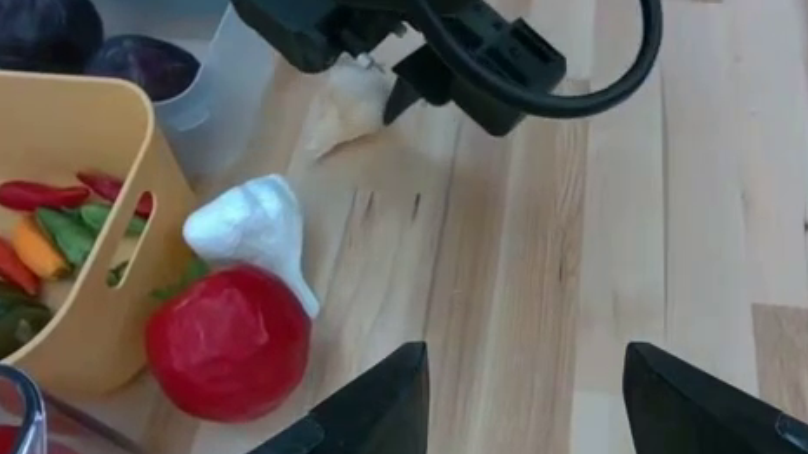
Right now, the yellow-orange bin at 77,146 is 12.1 inches from the gripper tips.
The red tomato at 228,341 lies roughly 6.2 inches from the fingertips.
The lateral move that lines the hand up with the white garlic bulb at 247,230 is 4.6 inches to the left.
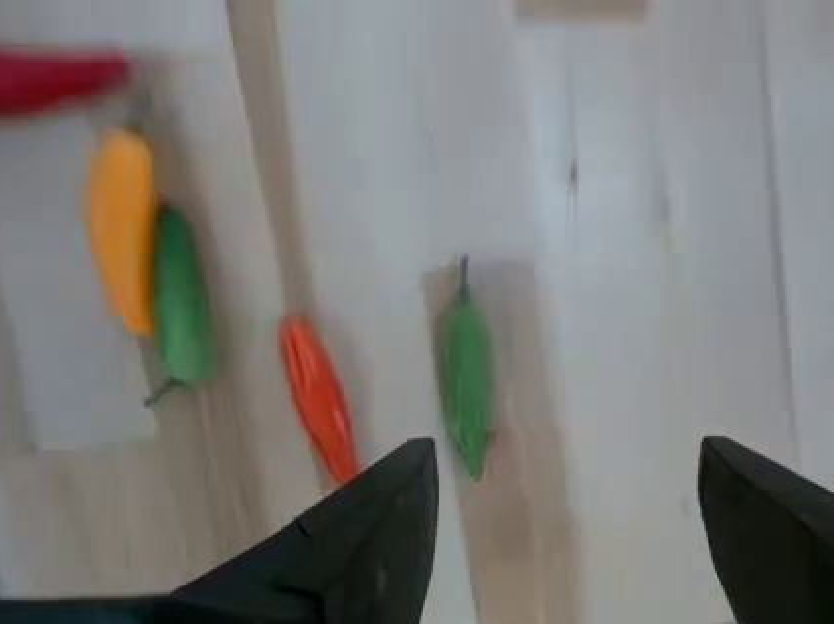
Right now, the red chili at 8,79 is 7.1 inches from the gripper tips.
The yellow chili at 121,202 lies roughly 5.8 inches from the fingertips.
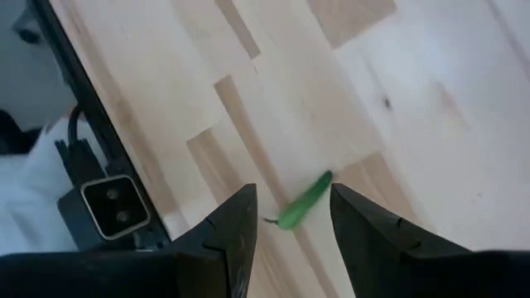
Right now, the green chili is 3.2 inches from the gripper tips.
